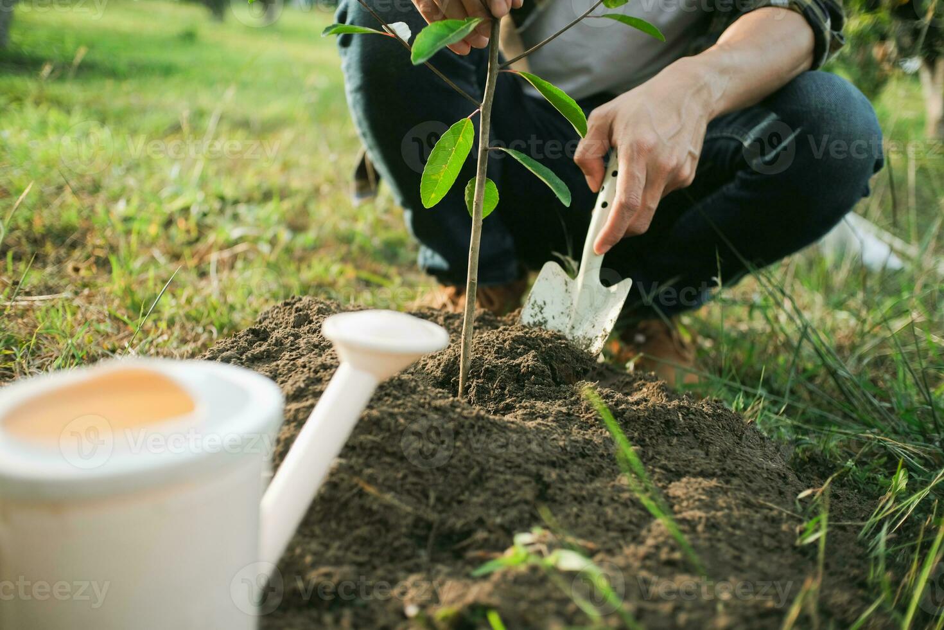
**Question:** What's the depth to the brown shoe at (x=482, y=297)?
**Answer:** approximately 920 millimetres

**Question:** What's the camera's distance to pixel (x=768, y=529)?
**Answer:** approximately 513 millimetres

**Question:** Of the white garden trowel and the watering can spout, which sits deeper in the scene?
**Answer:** the white garden trowel

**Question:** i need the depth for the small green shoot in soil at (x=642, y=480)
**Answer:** approximately 535 millimetres

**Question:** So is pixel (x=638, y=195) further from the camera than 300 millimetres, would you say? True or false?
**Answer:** true

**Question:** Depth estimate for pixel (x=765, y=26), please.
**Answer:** approximately 768 millimetres

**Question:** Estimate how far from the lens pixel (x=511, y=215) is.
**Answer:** approximately 941 millimetres

